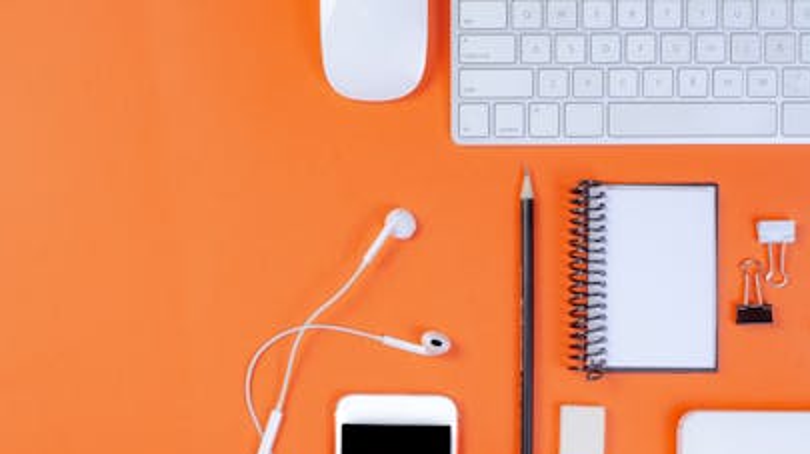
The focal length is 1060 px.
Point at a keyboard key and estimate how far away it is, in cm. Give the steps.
Position in the image: (693, 121)
Edges: (609, 121), (775, 121)
Apparent size = 775 − 609 = 166 px
Real size ≈ 9.1 cm
Distance = focal length × real size ÷ apparent size = 1060 × 9.1 ÷ 166 = 58.1 cm
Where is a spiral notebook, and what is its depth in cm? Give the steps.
Position in the image: (643, 277)
Edges: (641, 371), (647, 185)
Apparent size = √((647 − 641)² + (371 − 185)²) = 186 px
Real size ≈ 10.3 cm
Distance = focal length × real size ÷ apparent size = 1060 × 10.3 ÷ 186 = 58.7 cm
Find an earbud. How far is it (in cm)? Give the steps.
Position in the image: (421, 347)
Edges: (381, 341), (451, 345)
Apparent size = √((451 − 381)² + (345 − 341)²) = 70 px
Real size ≈ 3.8 cm
Distance = focal length × real size ÷ apparent size = 1060 × 3.8 ÷ 70 = 57.5 cm
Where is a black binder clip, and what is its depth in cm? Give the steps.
Position in the image: (759, 303)
Edges: (749, 259), (755, 323)
Apparent size = √((755 − 749)² + (323 − 259)²) = 64 px
Real size ≈ 3.5 cm
Distance = focal length × real size ÷ apparent size = 1060 × 3.5 ÷ 64 = 58.0 cm
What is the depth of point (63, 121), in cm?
59.7
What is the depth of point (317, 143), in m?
0.591
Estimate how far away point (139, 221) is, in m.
0.597
